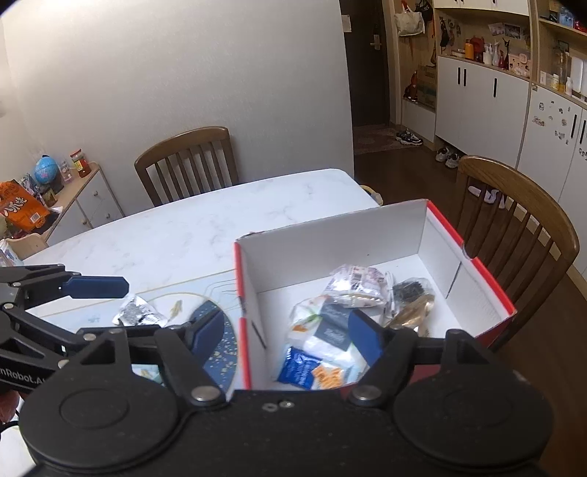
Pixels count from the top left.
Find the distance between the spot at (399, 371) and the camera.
6.6 cm or so.
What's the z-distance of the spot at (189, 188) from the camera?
About 122.3 cm from the camera.
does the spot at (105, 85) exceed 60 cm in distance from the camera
Yes
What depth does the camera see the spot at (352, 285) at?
Looks like 32.3 cm.
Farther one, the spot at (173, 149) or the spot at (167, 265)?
My answer is the spot at (173, 149).
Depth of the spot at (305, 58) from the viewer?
It's 99.4 cm away.
